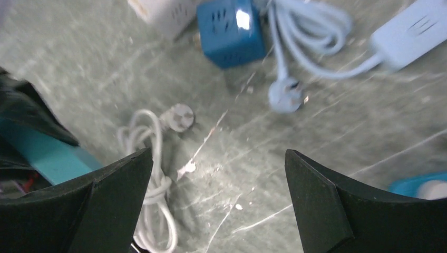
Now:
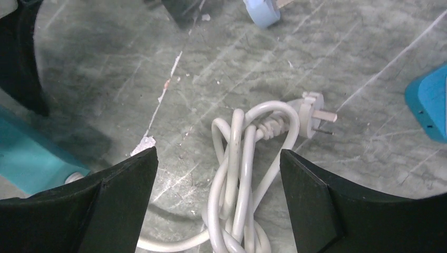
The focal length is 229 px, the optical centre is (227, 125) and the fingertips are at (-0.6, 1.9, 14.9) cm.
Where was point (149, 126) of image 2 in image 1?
[194, 155]
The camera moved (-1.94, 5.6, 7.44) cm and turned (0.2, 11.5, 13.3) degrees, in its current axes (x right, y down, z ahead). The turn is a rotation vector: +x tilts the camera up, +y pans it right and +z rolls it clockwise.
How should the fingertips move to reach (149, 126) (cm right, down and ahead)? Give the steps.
Match in image 1: (194, 155)
Lens distortion: small
Without the rotation = (194, 155) rotated by (-0.2, -11.5, -13.3) degrees = (154, 170)
Disparity in y = 170 − 126 = 44 px
Pixels from centre = 170 − 125 = 45 px
Depth = (focal length × move down − pixels from centre × move ahead) / disparity = (229 × 5.6 − 45 × 7.44) / 44 = (1282.4 − 334.8) / 44 = 947.6 / 44 = 21.5 cm
Right of the camera = (x − centre x) × depth / focal length = (149 − 227) × 21.5 / 229 = -7.3 cm
Down from the camera = (y − centre y) × depth / focal length = (126 − 125) × 21.5 / 229 = 0.1 cm
Offset = (right, down, depth) − fingertips = (-7.3, 0.1, 21.5) − (-0.6, 1.9, 14.9) = (-6.7, -1.8, 6.6) cm
Is that point where the fingertips would close? no
